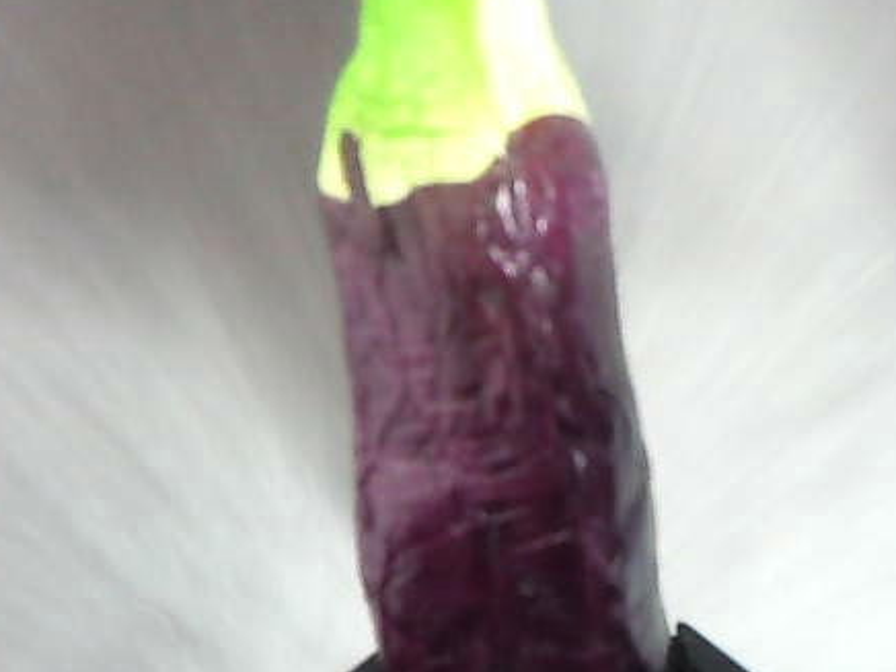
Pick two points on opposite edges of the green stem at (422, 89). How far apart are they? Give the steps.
Real size ~ 2.3 cm
Endpoints: (336, 89), (578, 89)
Size in pixels = 578 - 336 = 242 px
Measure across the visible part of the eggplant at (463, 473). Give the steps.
Real size ~ 2.9 cm
Endpoints: (357, 485), (643, 453)
Size in pixels = sqrt((643 - 357)**2 + (485 - 453)**2) = 288 px
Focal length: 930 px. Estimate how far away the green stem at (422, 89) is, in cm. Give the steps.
Distance = focal length * real size / size in pixels = 930 * 2.3 / 242 = 8.8 cm
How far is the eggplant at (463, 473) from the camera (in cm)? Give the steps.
Distance = focal length * real size / size in pixels = 930 * 2.9 / 288 = 9.4 cm
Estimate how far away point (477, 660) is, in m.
0.094
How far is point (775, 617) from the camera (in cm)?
25.2
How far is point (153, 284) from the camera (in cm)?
22.1
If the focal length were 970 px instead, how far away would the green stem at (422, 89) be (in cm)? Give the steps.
Distance = focal length * real size / size in pixels = 970 * 2.3 / 242 = 9.2 cm
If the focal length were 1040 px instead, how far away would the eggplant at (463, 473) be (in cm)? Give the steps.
Distance = focal length * real size / size in pixels = 1040 * 2.9 / 288 = 10.5 cm
